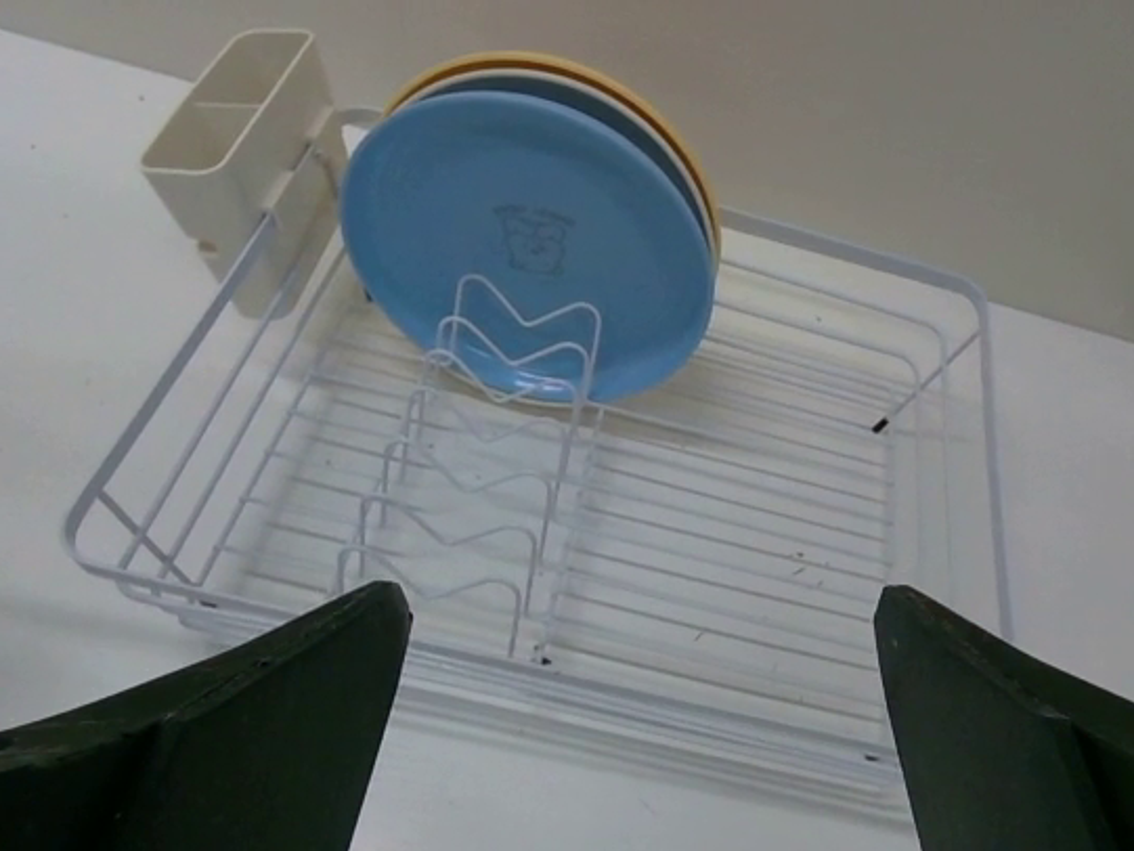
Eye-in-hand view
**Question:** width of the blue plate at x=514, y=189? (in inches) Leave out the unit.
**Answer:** 7.6

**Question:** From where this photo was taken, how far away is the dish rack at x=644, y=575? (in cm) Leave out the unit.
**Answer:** 48.1

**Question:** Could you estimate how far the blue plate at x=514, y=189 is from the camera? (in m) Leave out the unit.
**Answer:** 0.414

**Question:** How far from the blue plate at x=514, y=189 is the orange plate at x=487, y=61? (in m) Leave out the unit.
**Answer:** 0.058

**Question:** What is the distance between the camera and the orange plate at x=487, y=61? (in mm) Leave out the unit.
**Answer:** 382

